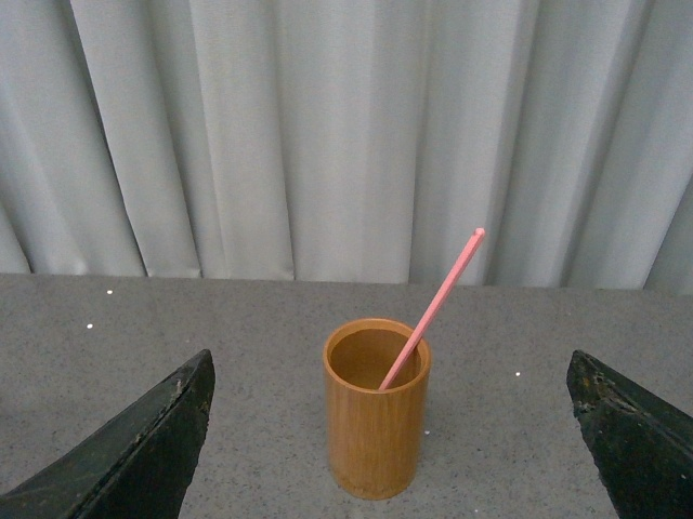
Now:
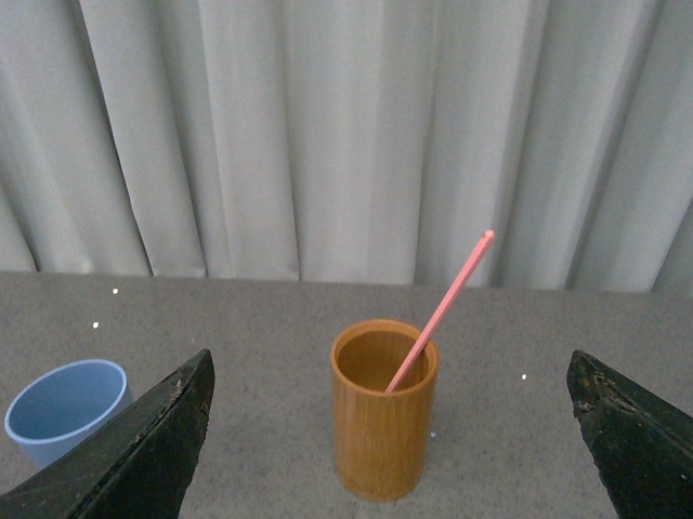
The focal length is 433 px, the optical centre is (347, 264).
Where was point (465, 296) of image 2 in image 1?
[459, 294]
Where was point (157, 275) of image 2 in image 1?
[152, 275]
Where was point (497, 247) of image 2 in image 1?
[491, 245]
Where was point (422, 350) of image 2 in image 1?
[415, 348]
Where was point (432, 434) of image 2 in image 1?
[426, 431]
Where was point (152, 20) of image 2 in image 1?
[143, 20]
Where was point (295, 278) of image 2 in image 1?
[289, 277]
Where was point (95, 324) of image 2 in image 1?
[90, 325]
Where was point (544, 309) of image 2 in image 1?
[538, 307]
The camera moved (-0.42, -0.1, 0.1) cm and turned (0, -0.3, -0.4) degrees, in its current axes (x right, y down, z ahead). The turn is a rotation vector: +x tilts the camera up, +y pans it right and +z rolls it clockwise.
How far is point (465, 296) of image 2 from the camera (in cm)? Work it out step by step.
Match in image 1: (459, 294)
Lens distortion: small
Corrected for the turn = (459, 294) rotated by (0, 0.3, 0.4) degrees = (461, 295)
Shift in x = 461 − 465 = -4 px, too small to triangulate
Depth ≈ 60.8 cm
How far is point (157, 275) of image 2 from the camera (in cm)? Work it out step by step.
Match in image 1: (152, 275)
Lens distortion: small
Corrected for the turn = (152, 275) rotated by (0, 0.3, 0.4) degrees = (155, 274)
Shift in x = 155 − 157 = -2 px, too small to triangulate
Depth ≈ 64.8 cm
